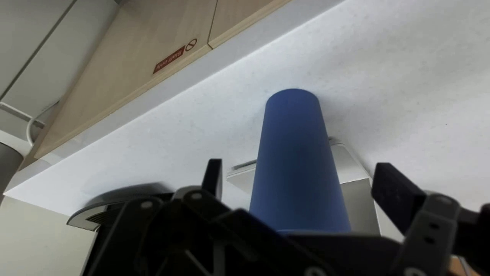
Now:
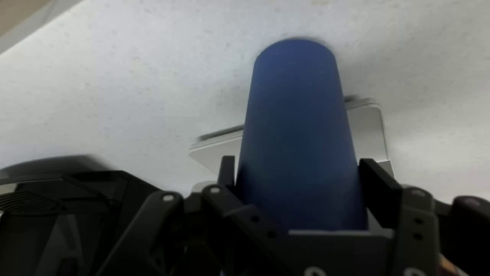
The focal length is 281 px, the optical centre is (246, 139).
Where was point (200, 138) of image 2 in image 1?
[233, 168]
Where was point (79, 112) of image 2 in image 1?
[157, 156]
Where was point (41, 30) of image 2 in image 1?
[142, 115]
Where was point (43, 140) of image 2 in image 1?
[131, 174]
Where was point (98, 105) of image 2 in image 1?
[169, 151]
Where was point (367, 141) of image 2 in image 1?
[346, 166]
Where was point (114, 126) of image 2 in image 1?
[177, 163]
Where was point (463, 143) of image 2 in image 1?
[426, 162]
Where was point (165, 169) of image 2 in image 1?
hidden
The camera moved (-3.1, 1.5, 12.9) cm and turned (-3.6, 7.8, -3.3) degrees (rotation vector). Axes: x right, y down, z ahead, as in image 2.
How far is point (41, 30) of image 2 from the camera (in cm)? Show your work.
Same point in image 1: (142, 115)
Lens distortion: small
Without the rotation = (142, 115) rotated by (3.6, -7.8, 3.3) degrees = (97, 87)
Parallax in y = 87 - 30 = 57 px
Pixels from centre = 87 - 139 = -52 px
Depth = (focal length × move down - pixels from centre × move ahead) / parallax = (281 × 1.5 - (-52) × 12.9) / 57 = (421.5 - (-670.8)) / 57 = 1092.3 / 57 = 19.2 cm
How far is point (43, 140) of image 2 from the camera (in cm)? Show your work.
Same point in image 1: (131, 174)
Lens distortion: small
Without the rotation = (131, 174) rotated by (3.6, -7.8, 3.3) degrees = (83, 150)
Parallax in x = 83 - 43 = 40 px
Pixels from centre = 83 - 246 = -163 px
Depth = (focal length × move right - pixels from centre × move ahead) / parallax = (281 × (-3.1) - (-163) × 12.9) / 40 = (-871.1 - (-2102.7)) / 40 = 1231.6 / 40 = 30.8 cm
